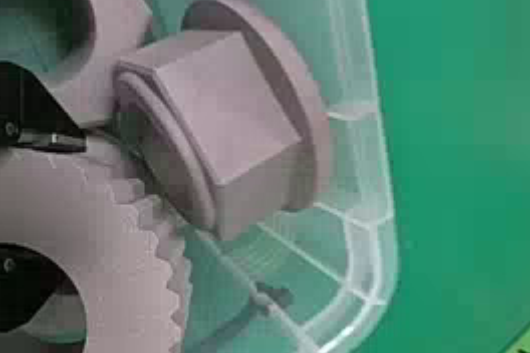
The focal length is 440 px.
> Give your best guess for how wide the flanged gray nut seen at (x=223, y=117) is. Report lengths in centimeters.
6.8
